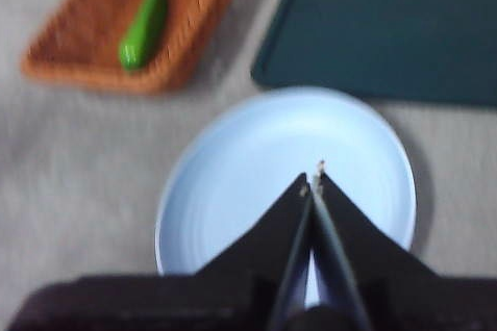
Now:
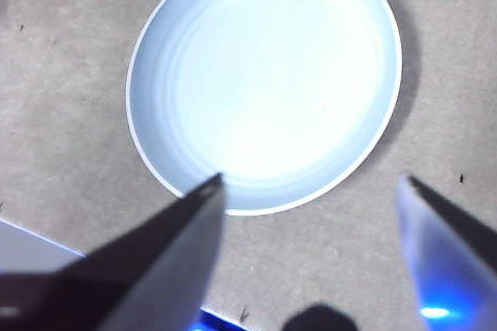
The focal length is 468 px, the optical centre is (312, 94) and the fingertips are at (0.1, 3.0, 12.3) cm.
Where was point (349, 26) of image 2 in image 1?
[364, 160]
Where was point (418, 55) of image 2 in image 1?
[431, 182]
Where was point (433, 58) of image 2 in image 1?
[445, 185]
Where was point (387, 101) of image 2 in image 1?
[404, 226]
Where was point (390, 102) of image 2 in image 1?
[407, 227]
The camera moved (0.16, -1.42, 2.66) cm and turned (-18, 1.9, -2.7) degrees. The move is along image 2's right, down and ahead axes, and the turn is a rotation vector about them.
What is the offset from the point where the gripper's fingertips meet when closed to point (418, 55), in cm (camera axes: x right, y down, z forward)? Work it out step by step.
Same point in image 1: (431, 182)
Lens distortion: small, but there's too little parallax to triangulate reliably
Depth ≈ 32.0 cm
Right of the camera = (x - centre x) * depth / focal length = (418 - 312) * 32.0 / 468 = 7.2 cm
Down from the camera = (y - centre y) * depth / focal length = (55 - 94) * 32.0 / 468 = -2.7 cm
Offset = (right, down, depth) - fingertips = (7.2, -2.7, 32.0) - (0.1, 3.0, 12.3) = (7.1, -5.7, 19.7) cm
Would closing now pinch that exact spot? no
